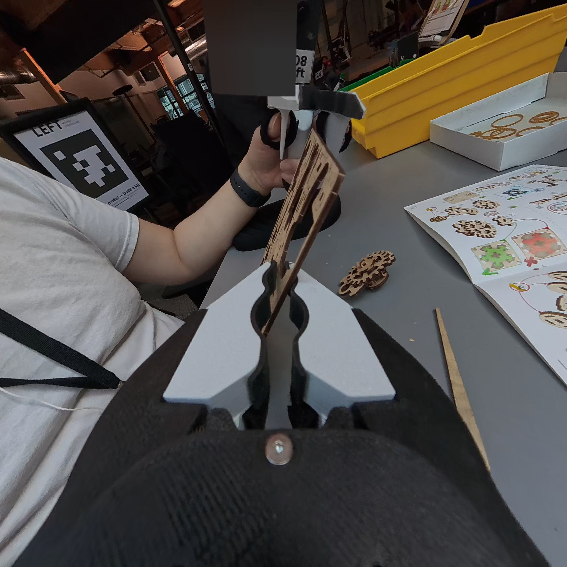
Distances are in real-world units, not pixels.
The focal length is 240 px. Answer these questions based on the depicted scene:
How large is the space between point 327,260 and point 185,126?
4.522 ft

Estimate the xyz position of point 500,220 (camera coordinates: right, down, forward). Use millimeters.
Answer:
(192, -56, 210)

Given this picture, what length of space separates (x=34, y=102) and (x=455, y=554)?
22.940 ft

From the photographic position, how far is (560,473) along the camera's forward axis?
4.26 inches

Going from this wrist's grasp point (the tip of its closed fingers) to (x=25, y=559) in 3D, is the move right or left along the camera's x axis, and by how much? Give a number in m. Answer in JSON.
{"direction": "left", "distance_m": 0.042}

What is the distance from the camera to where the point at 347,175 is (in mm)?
462

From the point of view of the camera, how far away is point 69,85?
433.7 cm

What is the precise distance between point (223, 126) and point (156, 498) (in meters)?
1.236

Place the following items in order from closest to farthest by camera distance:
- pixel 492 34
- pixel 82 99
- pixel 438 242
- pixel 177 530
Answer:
pixel 177 530, pixel 438 242, pixel 492 34, pixel 82 99

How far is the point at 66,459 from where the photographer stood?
218 millimetres

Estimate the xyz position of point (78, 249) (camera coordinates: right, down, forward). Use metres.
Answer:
(-0.254, -0.042, 0.296)

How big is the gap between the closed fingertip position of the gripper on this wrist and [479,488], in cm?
12.5

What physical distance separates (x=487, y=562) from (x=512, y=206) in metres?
0.279

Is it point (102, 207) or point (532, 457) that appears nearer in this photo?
point (532, 457)

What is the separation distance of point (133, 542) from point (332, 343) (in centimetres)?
6.2

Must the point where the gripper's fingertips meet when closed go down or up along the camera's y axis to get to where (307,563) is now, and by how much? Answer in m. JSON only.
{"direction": "down", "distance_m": 0.057}

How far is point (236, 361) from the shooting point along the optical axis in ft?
0.243

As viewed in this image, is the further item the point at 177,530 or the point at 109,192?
the point at 109,192

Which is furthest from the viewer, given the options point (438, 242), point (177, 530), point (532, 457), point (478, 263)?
point (438, 242)

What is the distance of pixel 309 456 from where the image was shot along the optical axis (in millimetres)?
49

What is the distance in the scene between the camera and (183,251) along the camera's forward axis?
1.331 feet

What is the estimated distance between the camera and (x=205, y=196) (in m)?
2.860

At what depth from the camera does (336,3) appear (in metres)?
4.305

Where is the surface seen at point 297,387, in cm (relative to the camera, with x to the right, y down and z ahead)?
(0.4, 3.3, 7.7)

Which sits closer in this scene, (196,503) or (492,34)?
(196,503)

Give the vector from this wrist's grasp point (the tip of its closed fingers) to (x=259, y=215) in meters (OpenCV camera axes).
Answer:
(-0.040, -0.107, 0.264)

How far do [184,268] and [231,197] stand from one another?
0.153m
